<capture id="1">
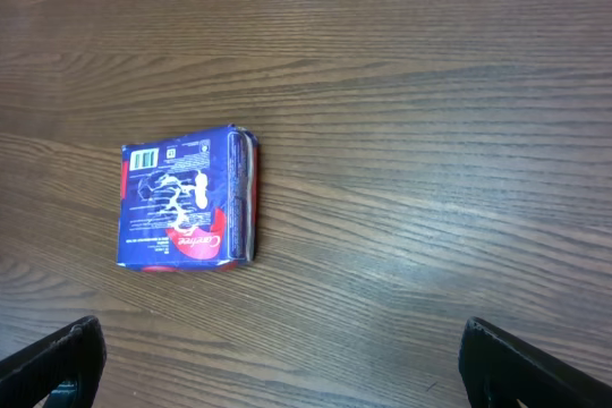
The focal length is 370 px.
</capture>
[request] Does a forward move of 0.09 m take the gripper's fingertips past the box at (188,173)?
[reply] no
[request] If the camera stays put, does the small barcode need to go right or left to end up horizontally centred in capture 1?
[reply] right
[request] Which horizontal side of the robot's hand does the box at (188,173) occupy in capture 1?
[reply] left
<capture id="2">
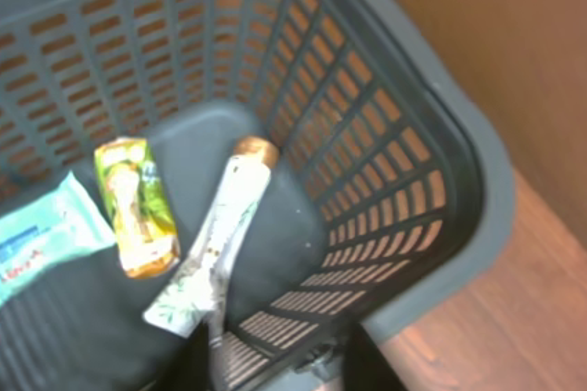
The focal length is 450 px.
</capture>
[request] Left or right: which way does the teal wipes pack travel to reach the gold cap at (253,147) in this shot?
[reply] right
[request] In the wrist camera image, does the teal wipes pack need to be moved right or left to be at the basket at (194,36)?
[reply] right
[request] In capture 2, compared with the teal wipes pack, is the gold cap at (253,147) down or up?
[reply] up
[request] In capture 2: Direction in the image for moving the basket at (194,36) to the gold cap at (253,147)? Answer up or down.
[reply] down
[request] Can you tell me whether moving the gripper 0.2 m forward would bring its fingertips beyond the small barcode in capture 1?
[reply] no
